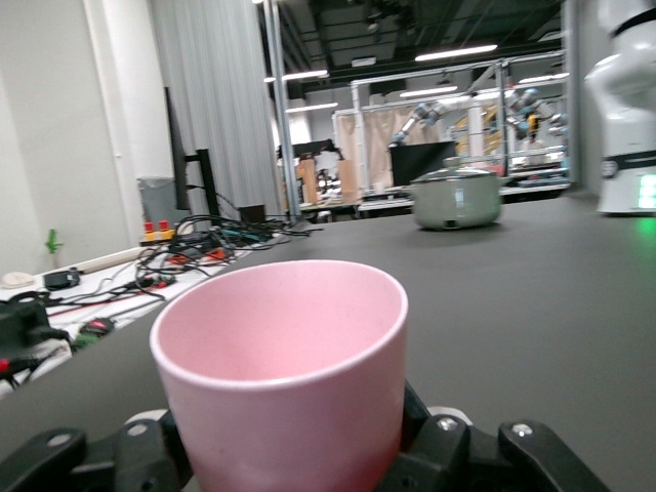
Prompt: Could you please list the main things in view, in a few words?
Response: Pink cup, gripper, lidded pot, cables, robot arms, monitors.

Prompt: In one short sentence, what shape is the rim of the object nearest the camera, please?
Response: The rim is round.

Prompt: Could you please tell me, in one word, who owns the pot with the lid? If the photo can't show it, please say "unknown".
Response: Unknown

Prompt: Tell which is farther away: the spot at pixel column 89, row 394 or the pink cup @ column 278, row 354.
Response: Looks like the spot at pixel column 89, row 394.

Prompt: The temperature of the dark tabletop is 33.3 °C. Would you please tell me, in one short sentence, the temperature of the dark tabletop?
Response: The dark tabletop's temperature is 33.3 °C.

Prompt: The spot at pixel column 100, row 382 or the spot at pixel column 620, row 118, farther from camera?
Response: The spot at pixel column 620, row 118 is the more distant one.

